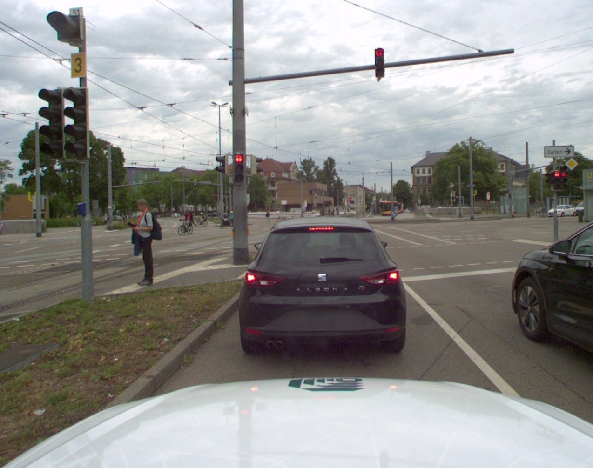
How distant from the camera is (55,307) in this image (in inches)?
290

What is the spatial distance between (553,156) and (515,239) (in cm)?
460

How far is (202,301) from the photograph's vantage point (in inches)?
285

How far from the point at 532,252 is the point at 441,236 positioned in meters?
20.9

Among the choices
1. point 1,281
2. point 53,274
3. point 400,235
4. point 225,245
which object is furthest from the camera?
point 400,235

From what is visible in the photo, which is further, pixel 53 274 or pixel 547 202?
pixel 547 202

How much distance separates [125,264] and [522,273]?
504 inches

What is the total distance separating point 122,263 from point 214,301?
9665 mm

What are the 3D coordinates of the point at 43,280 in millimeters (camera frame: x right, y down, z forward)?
(-6429, 1131, 12003)

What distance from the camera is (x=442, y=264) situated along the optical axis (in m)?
12.7

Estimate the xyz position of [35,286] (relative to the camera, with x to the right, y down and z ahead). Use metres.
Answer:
(-5.95, 1.17, 10.79)

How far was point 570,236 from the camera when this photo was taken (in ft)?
14.7

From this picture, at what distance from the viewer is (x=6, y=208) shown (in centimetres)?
7186

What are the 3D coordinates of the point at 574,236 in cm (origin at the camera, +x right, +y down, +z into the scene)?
(286, 2, 449)

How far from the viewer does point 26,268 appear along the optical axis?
14958 mm

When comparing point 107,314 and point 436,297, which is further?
point 436,297

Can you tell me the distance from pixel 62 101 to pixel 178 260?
9083 millimetres

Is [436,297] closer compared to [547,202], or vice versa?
[436,297]

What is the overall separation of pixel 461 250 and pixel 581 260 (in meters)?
13.6

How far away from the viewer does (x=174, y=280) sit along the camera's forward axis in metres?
10.5

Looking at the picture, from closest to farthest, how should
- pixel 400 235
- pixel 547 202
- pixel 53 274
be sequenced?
pixel 53 274 → pixel 400 235 → pixel 547 202

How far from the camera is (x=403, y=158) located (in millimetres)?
35630

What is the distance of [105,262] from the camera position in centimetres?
1591
